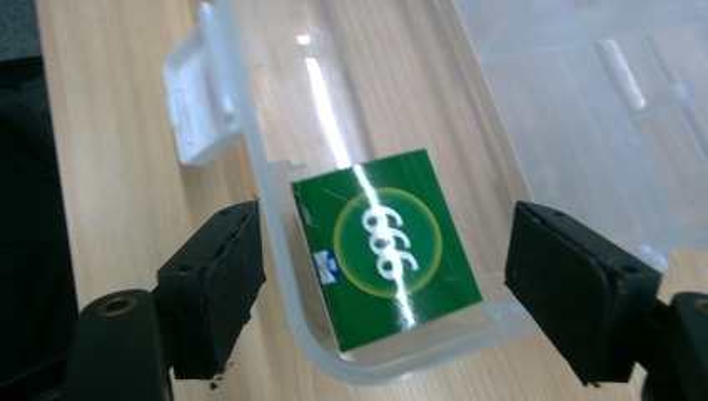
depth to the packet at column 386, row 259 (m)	0.178
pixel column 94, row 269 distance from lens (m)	0.228
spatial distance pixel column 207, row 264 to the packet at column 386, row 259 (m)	0.119
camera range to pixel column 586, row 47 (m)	0.338
